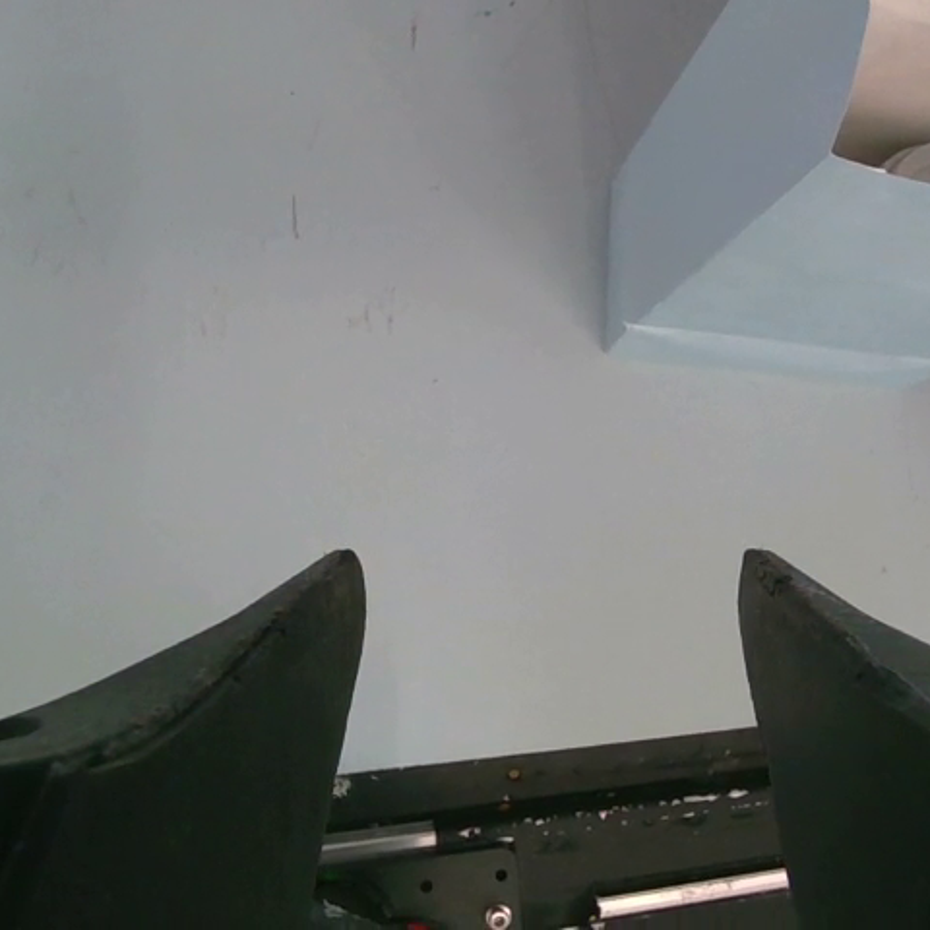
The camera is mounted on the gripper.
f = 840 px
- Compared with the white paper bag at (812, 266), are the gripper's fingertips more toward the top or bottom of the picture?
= bottom
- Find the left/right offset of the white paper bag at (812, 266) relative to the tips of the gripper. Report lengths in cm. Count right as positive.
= 10.6
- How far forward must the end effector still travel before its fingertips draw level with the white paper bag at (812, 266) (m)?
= 0.197
